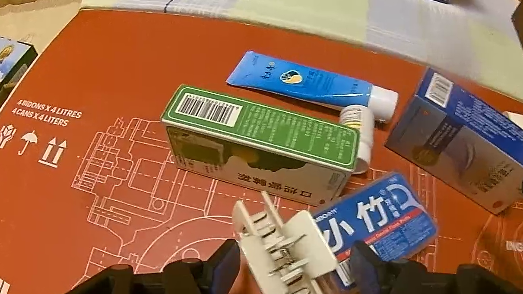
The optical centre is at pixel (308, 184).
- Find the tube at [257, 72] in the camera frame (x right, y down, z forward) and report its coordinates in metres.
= (-0.033, -0.083, 0.269)
